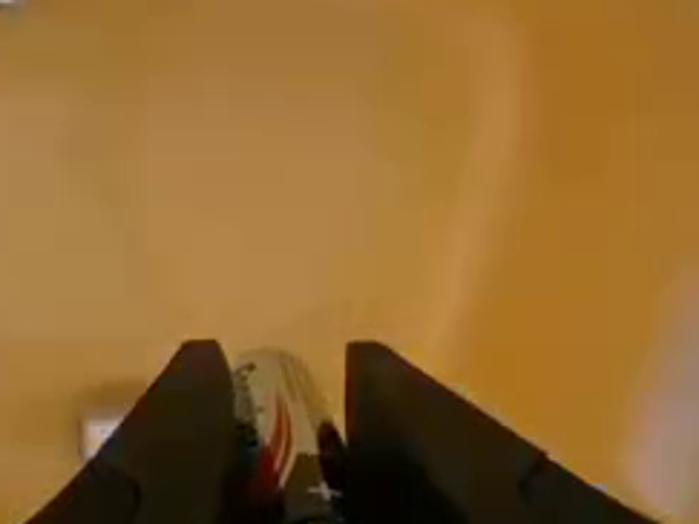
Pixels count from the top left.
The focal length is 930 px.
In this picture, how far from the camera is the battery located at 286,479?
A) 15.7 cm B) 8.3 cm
B
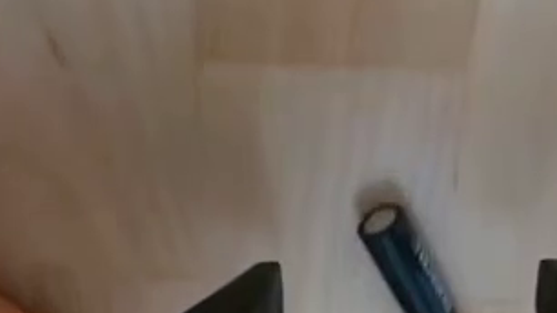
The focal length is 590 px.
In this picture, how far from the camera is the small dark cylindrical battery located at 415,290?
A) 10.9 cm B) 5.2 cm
A
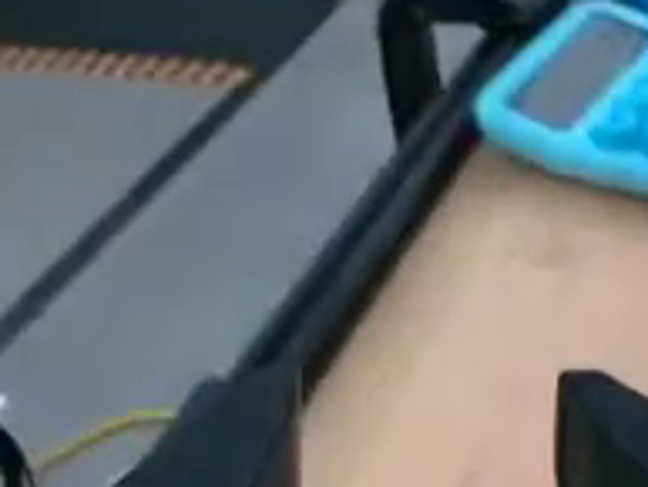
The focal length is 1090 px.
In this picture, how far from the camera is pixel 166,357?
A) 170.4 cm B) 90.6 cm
A
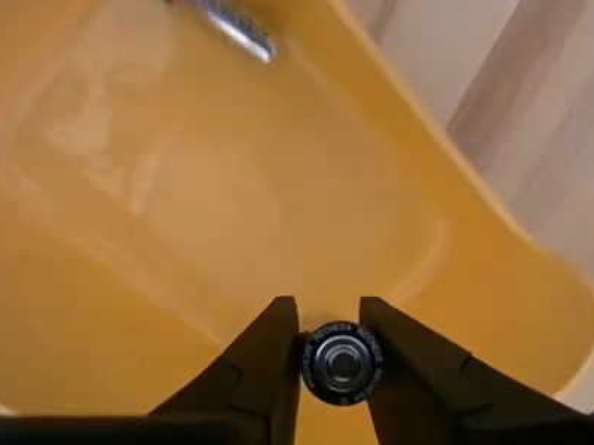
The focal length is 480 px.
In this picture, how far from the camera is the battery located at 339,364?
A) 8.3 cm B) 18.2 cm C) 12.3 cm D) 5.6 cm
A
